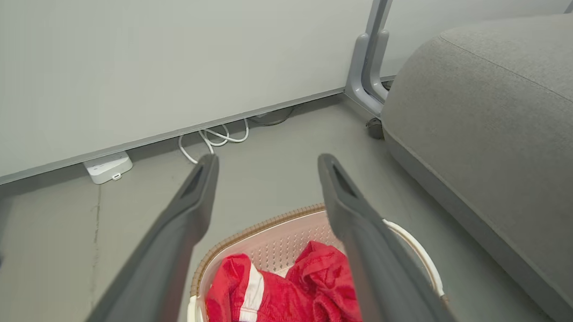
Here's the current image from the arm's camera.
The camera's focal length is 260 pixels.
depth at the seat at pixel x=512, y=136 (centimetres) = 38.3
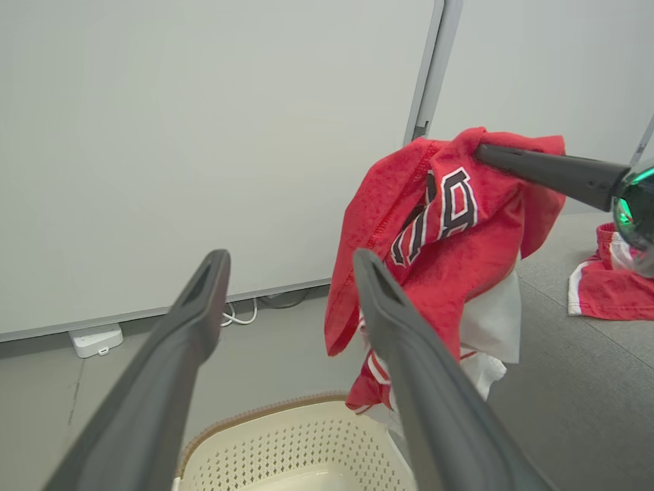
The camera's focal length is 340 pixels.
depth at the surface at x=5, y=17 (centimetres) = 39.8
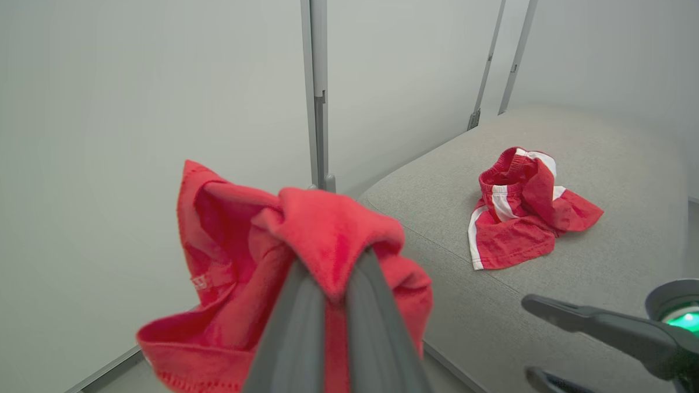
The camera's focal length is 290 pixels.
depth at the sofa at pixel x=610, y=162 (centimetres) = 69.8
